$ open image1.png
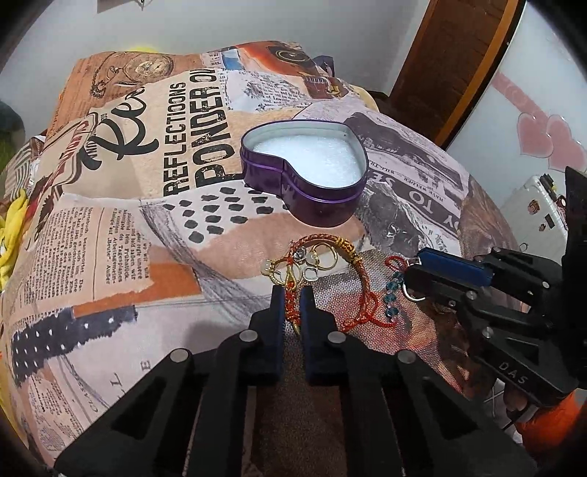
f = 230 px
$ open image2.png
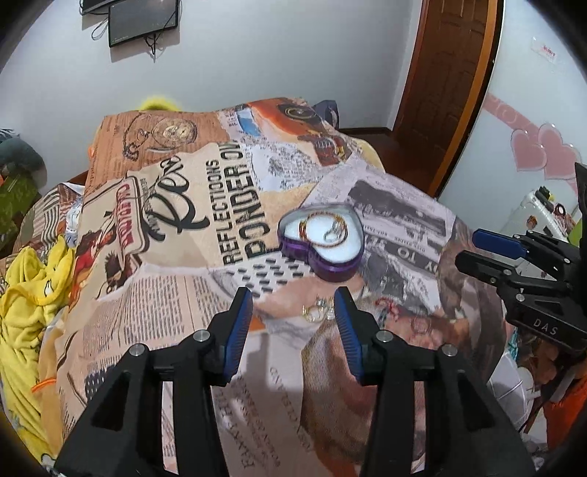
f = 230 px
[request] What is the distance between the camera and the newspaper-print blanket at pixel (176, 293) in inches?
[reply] 7.4 inches
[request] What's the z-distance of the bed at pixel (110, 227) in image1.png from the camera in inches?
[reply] 4.2 inches
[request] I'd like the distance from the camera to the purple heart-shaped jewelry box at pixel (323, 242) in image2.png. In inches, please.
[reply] 9.9 inches
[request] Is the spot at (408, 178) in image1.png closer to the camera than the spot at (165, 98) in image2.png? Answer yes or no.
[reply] yes
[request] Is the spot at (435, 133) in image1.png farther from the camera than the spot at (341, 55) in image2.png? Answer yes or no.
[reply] yes
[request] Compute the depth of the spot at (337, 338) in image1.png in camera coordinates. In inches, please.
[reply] 3.1 inches
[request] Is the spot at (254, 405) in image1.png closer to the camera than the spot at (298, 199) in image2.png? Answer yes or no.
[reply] yes
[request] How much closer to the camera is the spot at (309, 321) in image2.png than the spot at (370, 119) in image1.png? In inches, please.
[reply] 2.4 inches
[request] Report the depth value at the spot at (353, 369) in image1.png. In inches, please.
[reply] 2.4 inches
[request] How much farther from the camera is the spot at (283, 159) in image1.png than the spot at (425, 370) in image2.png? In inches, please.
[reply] 3.3 inches
